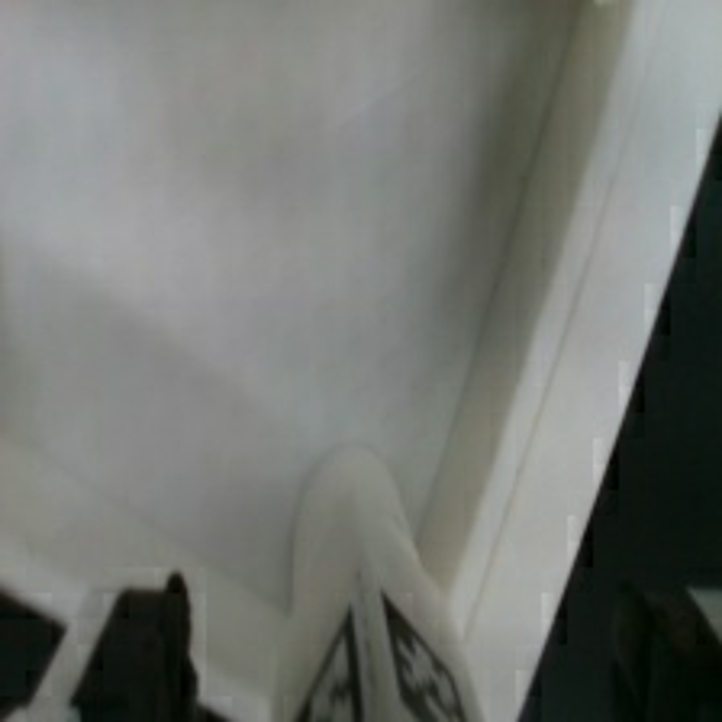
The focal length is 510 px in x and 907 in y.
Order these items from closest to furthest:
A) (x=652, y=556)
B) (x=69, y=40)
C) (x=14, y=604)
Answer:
(x=69, y=40), (x=14, y=604), (x=652, y=556)

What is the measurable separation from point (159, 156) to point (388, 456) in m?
0.08

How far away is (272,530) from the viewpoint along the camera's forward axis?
0.15 meters

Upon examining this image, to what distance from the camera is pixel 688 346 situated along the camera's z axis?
160 mm

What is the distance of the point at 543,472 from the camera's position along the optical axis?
0.421 feet

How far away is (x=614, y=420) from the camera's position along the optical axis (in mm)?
129

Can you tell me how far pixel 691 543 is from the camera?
0.566 ft

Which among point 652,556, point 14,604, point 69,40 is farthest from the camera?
point 652,556

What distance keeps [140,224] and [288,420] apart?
0.157 ft

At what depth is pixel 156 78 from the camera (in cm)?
12.5

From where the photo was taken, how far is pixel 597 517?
0.17 meters

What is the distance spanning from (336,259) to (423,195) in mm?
26

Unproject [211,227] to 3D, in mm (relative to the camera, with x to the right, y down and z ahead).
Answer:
(-40, -19, 132)

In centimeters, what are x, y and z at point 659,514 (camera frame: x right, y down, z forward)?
(9.6, 2.9, 16.8)

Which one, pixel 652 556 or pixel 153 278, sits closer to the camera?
pixel 153 278

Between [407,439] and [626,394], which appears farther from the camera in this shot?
[407,439]

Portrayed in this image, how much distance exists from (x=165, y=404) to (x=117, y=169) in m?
0.04

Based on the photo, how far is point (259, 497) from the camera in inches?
5.71

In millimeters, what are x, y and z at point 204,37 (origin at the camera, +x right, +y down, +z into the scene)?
(-39, -44, 125)

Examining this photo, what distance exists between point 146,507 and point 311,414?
0.05m

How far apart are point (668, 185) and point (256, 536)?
0.390 ft

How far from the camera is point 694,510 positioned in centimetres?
17.0
